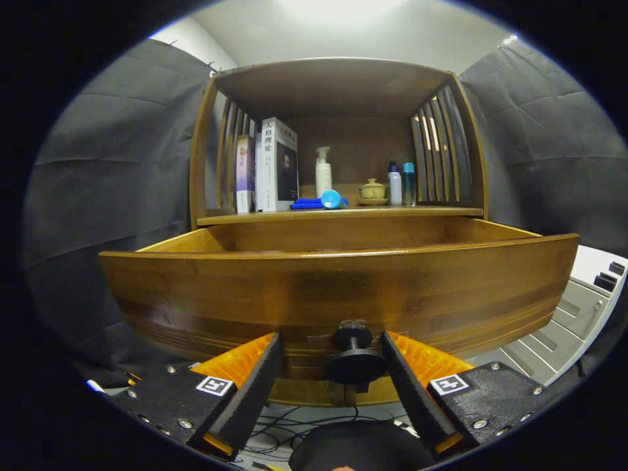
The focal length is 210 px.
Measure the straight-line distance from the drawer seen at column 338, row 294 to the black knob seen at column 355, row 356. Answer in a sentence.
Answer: The straight-line distance between the drawer seen at column 338, row 294 and the black knob seen at column 355, row 356 is 4.9 centimetres.
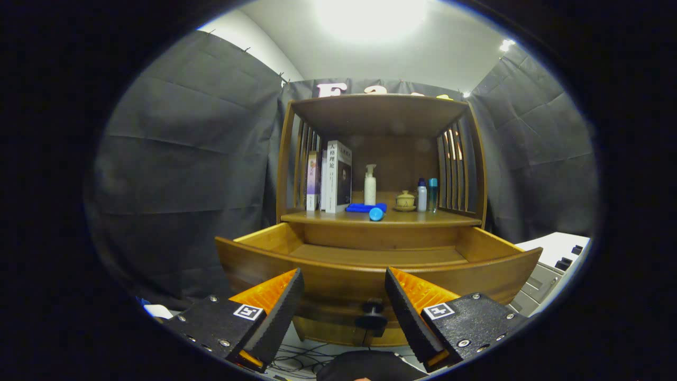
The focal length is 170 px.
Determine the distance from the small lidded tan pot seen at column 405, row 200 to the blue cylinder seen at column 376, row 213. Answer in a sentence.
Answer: The direct distance between the small lidded tan pot seen at column 405, row 200 and the blue cylinder seen at column 376, row 213 works out to 24.4 centimetres.
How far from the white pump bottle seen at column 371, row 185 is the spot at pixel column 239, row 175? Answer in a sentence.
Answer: Going straight from the spot at pixel column 239, row 175 to the white pump bottle seen at column 371, row 185 covers 77.0 centimetres.
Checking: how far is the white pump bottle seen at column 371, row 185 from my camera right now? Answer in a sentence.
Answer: Measured from the camera, the white pump bottle seen at column 371, row 185 is 63.3 centimetres away.
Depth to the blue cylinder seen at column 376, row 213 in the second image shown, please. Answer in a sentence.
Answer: The blue cylinder seen at column 376, row 213 in the second image shown sits 39.3 centimetres from the camera.
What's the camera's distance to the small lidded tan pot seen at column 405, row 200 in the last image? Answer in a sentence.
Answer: The distance between the camera and the small lidded tan pot seen at column 405, row 200 in the last image comes out to 58.9 centimetres.
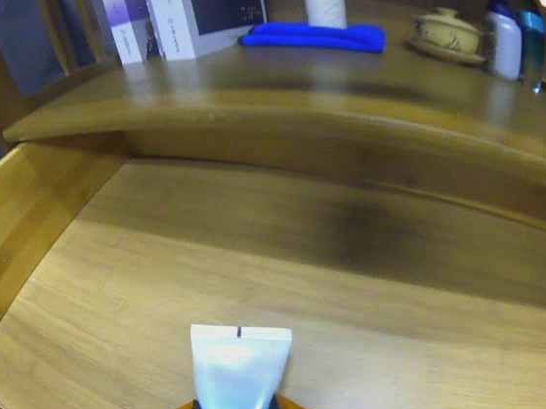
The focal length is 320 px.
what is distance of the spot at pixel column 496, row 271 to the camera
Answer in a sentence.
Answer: The estimated depth of the spot at pixel column 496, row 271 from the camera is 19.7 centimetres.
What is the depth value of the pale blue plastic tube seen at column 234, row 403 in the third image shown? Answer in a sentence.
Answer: Measured from the camera, the pale blue plastic tube seen at column 234, row 403 in the third image shown is 10.8 centimetres away.
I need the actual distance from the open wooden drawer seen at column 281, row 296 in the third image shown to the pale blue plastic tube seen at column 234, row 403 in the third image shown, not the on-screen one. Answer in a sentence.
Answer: Measured point to point, the open wooden drawer seen at column 281, row 296 in the third image shown and the pale blue plastic tube seen at column 234, row 403 in the third image shown are 8.9 centimetres apart.
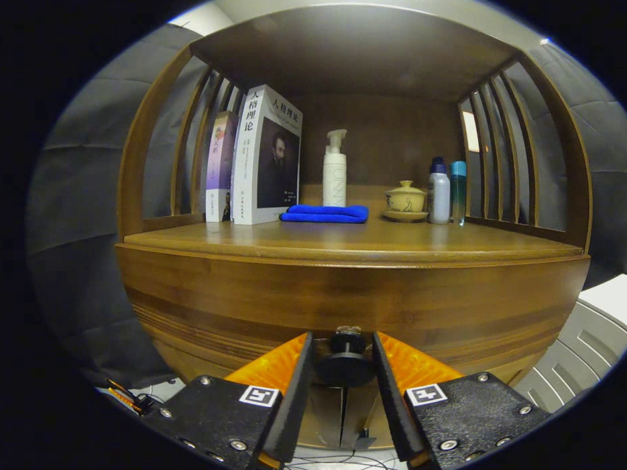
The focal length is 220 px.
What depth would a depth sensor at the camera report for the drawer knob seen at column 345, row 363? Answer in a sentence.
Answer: As far as I can tell, the drawer knob seen at column 345, row 363 is 10.2 centimetres from the camera.
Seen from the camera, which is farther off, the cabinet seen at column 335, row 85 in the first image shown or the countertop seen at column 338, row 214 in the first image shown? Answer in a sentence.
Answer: Looking at the cabinet seen at column 335, row 85 in the first image shown and the countertop seen at column 338, row 214 in the first image shown, the one further back is the cabinet.
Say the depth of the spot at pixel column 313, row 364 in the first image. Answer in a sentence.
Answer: The picture puts the spot at pixel column 313, row 364 in the first image at a depth of 15.0 centimetres.
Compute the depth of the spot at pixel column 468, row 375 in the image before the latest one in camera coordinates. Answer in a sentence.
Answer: The distance between the lens and the spot at pixel column 468, row 375 in the image before the latest one is 13.8 centimetres.
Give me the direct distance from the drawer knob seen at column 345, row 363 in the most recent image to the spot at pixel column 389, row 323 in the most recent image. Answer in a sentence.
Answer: The estimated distance from the spot at pixel column 389, row 323 in the most recent image to the drawer knob seen at column 345, row 363 in the most recent image is 4.7 centimetres.
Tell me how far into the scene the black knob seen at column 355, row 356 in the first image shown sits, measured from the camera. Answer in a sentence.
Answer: The picture puts the black knob seen at column 355, row 356 in the first image shown at a depth of 10.8 centimetres.
